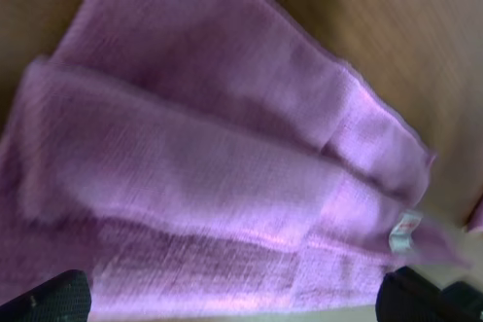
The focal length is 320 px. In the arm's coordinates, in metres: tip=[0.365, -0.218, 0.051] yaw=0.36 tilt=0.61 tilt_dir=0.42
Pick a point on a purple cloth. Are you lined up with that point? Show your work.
Purple cloth: pixel (206, 175)
Where the gripper would land if it went straight down: (173, 232)
Offset right in the image ≈ 0.011 m
Offset up in the image ≈ 0.025 m
Image right, in the arm's axes = (cos(yaw), sin(yaw)) = (cos(0.36), sin(0.36)) = (0.936, 0.352)
Image up, in the arm's axes = (-sin(yaw), cos(yaw)) = (-0.352, 0.936)
Move = offset right × image right + offset up × image up = 0.011 × (0.936, 0.352) + 0.025 × (-0.352, 0.936) = (0.001, 0.027) m
New position = tip + move = (0.365, -0.218) + (0.001, 0.027) = (0.366, -0.191) m
Distance to move = √(0.001² + 0.027²) = 0.027 m
Lined up (within 0.02 m)? 0.027 ≥ 0.02, so no
